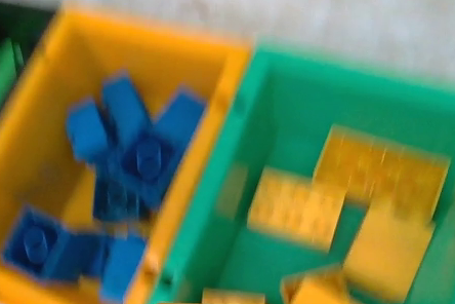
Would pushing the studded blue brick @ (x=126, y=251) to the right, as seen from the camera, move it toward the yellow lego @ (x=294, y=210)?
Yes.

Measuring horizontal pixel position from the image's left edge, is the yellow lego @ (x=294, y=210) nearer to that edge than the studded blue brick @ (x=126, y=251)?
No.

